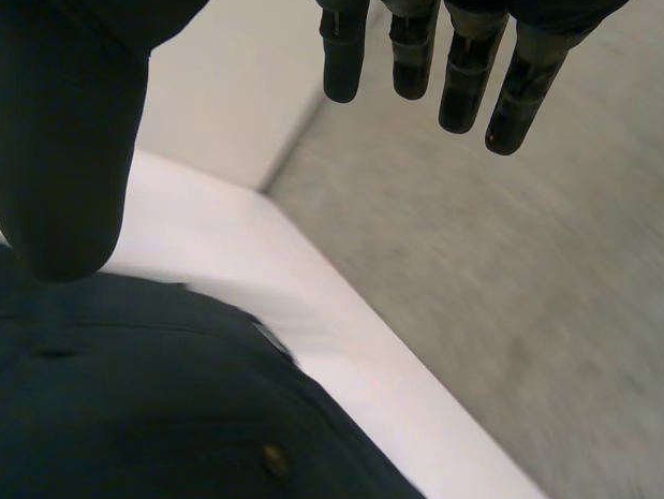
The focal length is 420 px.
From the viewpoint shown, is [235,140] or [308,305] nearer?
[308,305]

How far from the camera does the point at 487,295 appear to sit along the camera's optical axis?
0.591m

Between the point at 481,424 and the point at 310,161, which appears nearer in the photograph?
the point at 481,424

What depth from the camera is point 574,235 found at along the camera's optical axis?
536 mm

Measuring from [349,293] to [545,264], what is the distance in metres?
0.297

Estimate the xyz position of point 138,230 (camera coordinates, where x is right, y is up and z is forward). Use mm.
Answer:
(-232, 23, 504)

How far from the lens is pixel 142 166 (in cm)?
65.6

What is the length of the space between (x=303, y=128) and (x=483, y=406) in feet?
2.044

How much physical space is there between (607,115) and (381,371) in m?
0.436

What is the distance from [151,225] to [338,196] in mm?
365

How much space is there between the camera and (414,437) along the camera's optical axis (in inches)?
18.23

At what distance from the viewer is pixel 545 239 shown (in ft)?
1.826

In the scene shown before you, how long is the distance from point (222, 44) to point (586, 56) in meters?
0.541

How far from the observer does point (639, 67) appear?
523 millimetres

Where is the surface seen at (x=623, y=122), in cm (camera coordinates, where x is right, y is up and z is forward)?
(36.2, 15.7, 52.3)

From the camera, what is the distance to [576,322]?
518mm

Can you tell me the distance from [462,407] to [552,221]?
27.7 centimetres

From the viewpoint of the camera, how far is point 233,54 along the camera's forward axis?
2.327 ft

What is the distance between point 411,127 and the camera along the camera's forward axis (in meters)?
0.722

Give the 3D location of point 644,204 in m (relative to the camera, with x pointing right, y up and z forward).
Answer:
(0.367, 0.053, 0.496)

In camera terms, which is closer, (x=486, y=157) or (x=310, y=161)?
(x=486, y=157)
